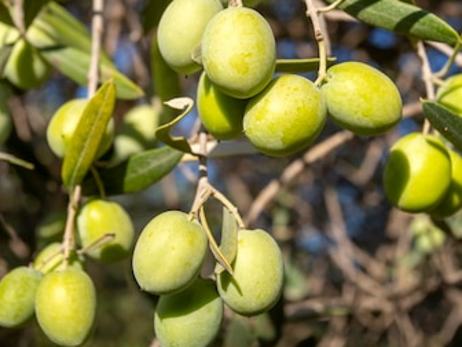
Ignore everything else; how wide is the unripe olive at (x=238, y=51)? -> 0.019 m
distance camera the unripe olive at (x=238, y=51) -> 0.304 m
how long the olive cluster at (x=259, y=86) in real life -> 0.065 m
